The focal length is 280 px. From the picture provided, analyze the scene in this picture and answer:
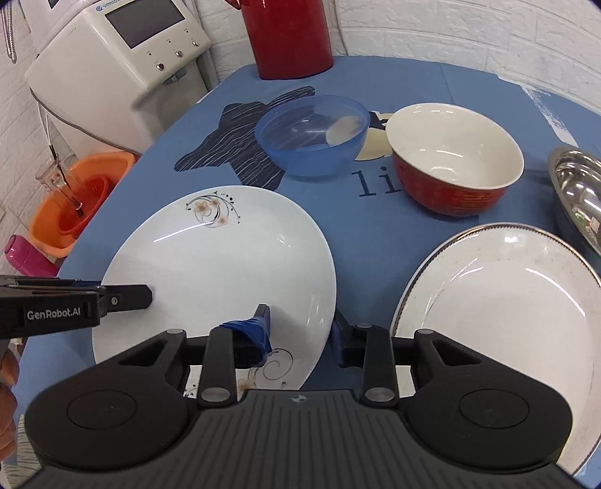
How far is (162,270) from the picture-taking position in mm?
172

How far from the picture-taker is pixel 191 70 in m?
0.513

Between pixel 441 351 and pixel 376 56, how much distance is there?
1.722ft

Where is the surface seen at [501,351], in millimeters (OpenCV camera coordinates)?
(123, 66, 129)

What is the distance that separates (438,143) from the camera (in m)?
0.213

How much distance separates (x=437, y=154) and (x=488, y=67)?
362mm

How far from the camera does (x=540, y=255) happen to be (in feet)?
0.455

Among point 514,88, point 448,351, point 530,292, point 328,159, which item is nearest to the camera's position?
point 448,351

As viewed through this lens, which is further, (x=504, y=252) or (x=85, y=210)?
(x=85, y=210)

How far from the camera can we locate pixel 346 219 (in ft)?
0.707

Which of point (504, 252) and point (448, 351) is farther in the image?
point (504, 252)

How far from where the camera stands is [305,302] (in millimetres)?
143

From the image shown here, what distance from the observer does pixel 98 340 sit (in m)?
0.136

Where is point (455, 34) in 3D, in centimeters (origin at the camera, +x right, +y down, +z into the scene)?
(27.4, -36.9, 33.2)

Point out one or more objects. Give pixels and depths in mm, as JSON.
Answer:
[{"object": "silver-edged white plate", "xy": [500, 301], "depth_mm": 144}, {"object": "red bowl", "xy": [455, 162], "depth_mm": 212}, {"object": "translucent blue bowl", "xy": [312, 135], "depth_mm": 284}]

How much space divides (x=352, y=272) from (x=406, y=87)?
1.008ft

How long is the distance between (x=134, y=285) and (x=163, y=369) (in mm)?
113

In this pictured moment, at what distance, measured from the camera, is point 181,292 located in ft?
0.549
